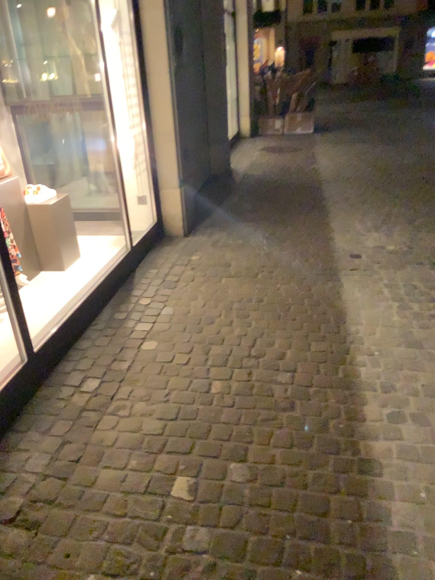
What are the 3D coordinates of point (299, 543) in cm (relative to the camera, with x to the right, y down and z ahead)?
(26, 82, 150)

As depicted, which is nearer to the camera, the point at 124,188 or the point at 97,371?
the point at 97,371

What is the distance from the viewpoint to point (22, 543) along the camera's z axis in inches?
60.9

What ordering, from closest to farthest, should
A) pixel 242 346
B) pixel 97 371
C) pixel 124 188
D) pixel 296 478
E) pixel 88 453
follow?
pixel 296 478, pixel 88 453, pixel 97 371, pixel 242 346, pixel 124 188

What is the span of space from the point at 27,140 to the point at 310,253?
2775 mm

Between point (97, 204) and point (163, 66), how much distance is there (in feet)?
5.10

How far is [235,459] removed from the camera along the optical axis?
1840 millimetres

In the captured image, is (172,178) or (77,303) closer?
(77,303)

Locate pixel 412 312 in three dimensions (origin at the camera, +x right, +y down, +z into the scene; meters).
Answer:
(1.15, 0.17, 2.82)

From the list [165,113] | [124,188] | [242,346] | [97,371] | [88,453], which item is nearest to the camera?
[88,453]

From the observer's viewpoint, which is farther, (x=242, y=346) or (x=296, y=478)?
(x=242, y=346)

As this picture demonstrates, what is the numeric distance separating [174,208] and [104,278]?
46.8 inches

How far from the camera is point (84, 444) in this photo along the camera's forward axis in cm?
194

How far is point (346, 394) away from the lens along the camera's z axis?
2.17m

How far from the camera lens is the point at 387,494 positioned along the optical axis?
1662 mm

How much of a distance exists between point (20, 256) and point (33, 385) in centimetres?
124

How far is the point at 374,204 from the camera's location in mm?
4781

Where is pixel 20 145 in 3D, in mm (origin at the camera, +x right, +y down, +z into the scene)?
(-1786, -1263, 4367)

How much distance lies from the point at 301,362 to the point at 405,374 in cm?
49

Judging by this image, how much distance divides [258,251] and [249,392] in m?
1.78

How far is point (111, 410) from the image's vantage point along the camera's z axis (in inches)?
83.9

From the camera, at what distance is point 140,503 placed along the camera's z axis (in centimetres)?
167

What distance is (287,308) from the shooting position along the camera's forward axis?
9.63 ft
